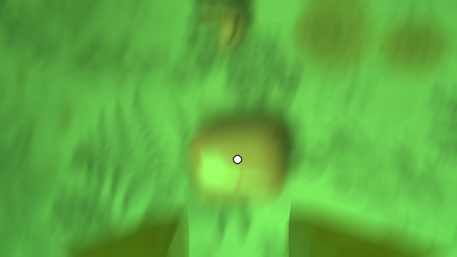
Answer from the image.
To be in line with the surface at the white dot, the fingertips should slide 0.3cm to the right.
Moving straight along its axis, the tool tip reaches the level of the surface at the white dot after 10.7cm.
